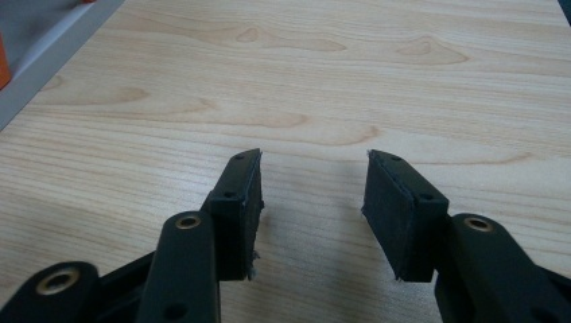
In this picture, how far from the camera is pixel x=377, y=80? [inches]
6.1 inches.
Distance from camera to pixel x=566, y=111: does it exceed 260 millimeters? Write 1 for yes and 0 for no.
0
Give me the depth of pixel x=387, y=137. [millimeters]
134 millimeters.
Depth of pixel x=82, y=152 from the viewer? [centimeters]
13.2 centimeters.
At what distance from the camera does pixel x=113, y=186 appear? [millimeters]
123 millimeters.
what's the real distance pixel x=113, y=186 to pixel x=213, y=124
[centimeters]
5.0 centimeters.
